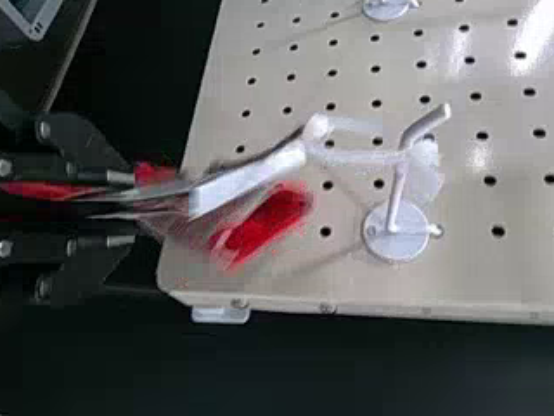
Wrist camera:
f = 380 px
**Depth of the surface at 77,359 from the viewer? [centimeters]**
28.7 centimeters.

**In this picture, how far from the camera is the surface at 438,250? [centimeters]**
Roughly 18.9 centimeters from the viewpoint.

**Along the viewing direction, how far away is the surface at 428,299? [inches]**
It's 7.1 inches away.

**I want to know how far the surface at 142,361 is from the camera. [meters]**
The depth is 0.272 meters.

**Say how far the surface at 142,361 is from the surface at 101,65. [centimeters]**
About 33.9 centimeters, straight-line.

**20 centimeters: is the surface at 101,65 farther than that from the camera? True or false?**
true

